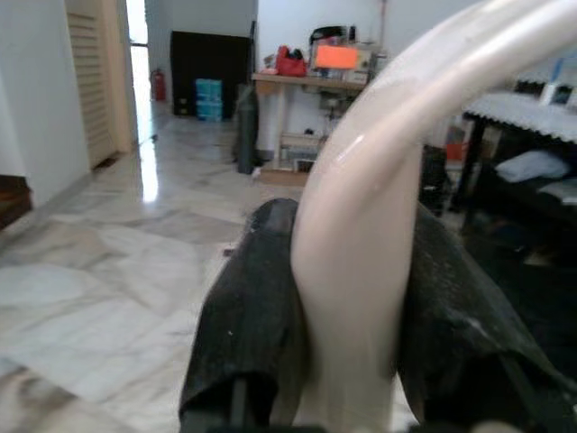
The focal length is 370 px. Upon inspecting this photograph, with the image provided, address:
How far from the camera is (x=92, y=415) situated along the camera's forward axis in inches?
34.04

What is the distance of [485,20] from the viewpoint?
3.20 inches

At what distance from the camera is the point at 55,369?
96.1 cm

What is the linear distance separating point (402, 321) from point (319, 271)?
1.8 cm

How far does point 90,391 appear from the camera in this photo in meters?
0.915

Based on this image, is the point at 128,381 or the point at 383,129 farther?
the point at 128,381

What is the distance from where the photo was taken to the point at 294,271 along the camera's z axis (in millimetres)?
65

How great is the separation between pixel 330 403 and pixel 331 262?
3.2 centimetres

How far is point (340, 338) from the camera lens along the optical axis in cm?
6.5

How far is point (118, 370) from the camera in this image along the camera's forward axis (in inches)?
38.33

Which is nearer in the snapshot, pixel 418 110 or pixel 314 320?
pixel 314 320

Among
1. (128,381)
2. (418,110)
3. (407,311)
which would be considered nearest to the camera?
(407,311)

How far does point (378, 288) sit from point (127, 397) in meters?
1.047

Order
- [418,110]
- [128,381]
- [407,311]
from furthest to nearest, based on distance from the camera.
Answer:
[128,381], [418,110], [407,311]

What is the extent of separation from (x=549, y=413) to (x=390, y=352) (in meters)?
0.042

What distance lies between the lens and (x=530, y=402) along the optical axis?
78 millimetres

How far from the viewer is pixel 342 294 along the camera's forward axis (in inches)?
2.40

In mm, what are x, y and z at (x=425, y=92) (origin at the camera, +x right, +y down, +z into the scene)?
(33, -29, 88)

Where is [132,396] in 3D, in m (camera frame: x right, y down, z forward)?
(-0.390, 0.464, 0.913)

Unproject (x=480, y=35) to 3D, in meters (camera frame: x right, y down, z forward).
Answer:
(0.043, -0.039, 0.081)

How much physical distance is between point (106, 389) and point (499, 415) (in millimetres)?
1064
